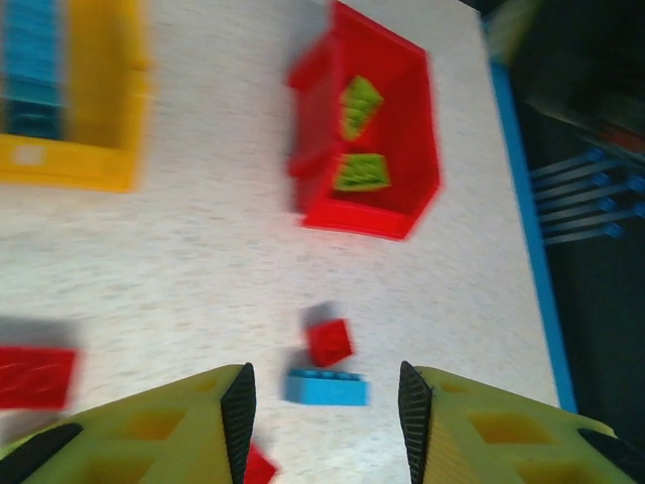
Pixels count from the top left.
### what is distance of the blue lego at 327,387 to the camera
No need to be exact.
12in

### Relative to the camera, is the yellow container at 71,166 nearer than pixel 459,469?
no

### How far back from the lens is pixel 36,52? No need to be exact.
9in

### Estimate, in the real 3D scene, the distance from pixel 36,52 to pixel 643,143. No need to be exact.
12in

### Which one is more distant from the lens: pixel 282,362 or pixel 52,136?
pixel 282,362

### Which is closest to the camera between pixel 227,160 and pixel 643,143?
pixel 643,143

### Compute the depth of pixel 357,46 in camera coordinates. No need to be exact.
14in

